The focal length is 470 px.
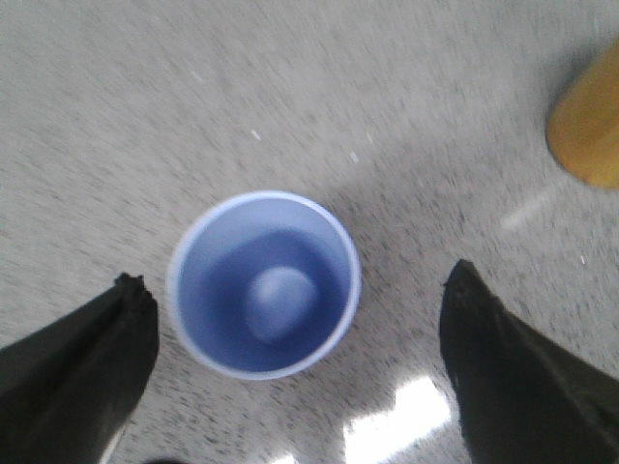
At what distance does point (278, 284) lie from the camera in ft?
0.977

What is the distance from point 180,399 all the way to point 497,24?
1.114 feet

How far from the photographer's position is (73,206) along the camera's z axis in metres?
0.316

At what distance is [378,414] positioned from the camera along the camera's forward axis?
0.900 ft

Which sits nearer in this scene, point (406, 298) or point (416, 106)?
point (406, 298)

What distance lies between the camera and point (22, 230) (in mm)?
312

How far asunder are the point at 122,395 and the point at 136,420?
21.7cm

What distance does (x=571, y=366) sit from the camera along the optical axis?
72 millimetres

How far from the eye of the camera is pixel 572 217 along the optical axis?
0.306 metres

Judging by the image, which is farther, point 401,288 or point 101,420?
point 401,288

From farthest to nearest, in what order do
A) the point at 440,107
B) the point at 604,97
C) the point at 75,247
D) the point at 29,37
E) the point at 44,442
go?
the point at 29,37
the point at 440,107
the point at 75,247
the point at 604,97
the point at 44,442

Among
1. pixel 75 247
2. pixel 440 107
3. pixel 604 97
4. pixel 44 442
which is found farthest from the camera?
pixel 440 107

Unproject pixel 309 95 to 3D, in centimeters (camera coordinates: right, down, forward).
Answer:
(-0.1, -8.2, 33.9)

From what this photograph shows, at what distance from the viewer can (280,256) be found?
0.939 ft

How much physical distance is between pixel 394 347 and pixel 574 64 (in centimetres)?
24.1

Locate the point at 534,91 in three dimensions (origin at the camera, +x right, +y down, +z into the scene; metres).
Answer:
(0.158, -0.084, 0.337)

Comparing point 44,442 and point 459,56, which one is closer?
point 44,442

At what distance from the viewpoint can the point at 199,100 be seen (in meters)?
0.339

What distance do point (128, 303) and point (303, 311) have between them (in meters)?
0.210

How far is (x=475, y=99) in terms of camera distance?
0.336 meters

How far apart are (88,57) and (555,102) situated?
33.7 cm

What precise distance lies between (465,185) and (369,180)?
0.207 feet

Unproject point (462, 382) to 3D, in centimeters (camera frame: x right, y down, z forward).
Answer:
(3.1, 3.5, 9.7)
